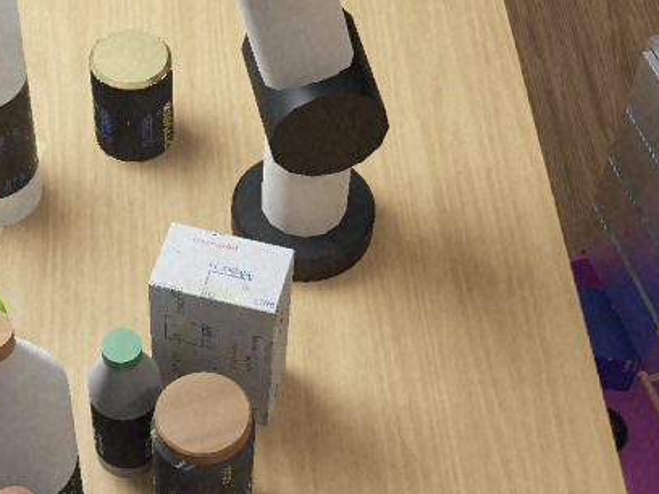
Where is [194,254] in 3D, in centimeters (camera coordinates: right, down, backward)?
(-10.2, 0.5, -113.0)

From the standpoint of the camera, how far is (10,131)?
1251 mm

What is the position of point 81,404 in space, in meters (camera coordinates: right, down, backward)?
(-0.205, 0.130, -1.237)

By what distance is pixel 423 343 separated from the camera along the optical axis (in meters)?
1.296

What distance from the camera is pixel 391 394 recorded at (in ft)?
4.141

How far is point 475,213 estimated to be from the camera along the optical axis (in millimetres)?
1386

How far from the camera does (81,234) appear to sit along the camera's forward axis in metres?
1.341

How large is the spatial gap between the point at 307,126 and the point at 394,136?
28.2 cm

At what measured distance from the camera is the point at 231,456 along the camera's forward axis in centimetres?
107.4

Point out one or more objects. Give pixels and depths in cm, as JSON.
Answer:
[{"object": "jar", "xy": [202, 457], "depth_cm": 105.7}]

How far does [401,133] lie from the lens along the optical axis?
4.723 feet

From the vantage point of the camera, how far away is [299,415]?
1.244 metres
